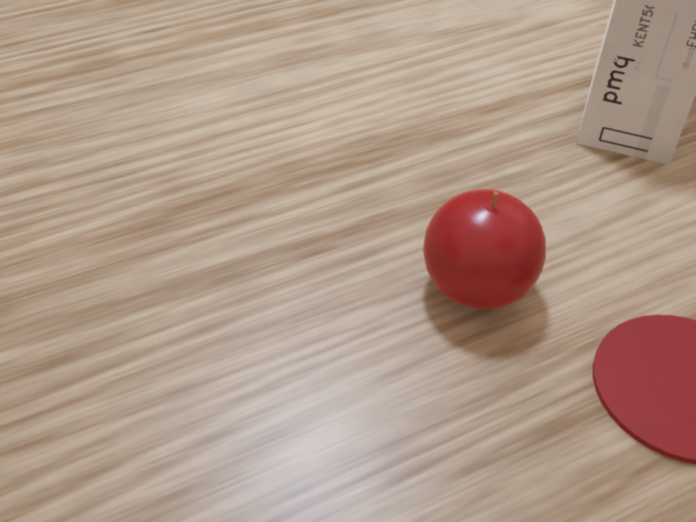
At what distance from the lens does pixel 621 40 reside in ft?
2.02

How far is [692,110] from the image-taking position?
71.9cm

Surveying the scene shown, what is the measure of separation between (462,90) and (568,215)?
0.15m

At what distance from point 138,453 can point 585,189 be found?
1.154 ft

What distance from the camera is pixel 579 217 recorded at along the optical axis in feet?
2.04

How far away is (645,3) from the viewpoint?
594 millimetres

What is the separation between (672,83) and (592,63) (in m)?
0.14

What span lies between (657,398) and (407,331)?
0.14 metres

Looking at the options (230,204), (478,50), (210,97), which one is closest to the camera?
(230,204)

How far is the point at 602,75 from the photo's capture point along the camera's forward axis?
2.091 ft

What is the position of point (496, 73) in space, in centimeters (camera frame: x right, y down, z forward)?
(11.8, -14.9, 74.2)

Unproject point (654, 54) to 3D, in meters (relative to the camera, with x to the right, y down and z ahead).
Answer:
(0.202, -0.136, 0.615)

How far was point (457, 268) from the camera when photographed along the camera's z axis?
521 mm

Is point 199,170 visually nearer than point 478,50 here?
Yes

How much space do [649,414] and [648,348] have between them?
0.05 meters

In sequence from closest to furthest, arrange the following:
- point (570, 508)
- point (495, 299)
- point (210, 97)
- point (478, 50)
point (570, 508) → point (495, 299) → point (210, 97) → point (478, 50)

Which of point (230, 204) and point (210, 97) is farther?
point (210, 97)

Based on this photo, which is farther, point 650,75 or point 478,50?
point 478,50

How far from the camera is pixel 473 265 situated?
0.52 metres

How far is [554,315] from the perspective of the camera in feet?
1.83

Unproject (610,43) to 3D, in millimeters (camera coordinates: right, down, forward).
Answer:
(174, -145, 620)

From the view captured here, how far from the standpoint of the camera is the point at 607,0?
83.5 cm

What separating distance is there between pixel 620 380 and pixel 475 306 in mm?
90
